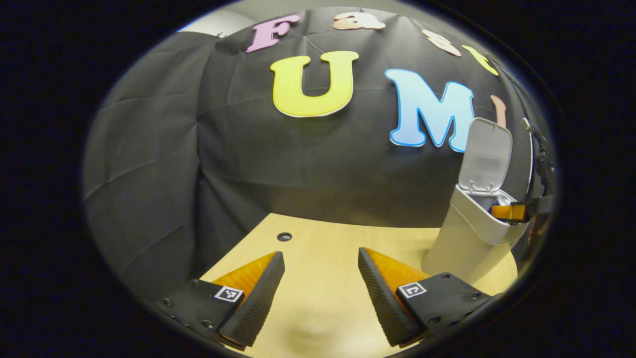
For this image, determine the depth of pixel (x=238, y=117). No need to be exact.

About 582 mm

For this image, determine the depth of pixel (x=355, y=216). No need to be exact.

About 591 mm

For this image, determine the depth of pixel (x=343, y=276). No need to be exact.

About 371 mm

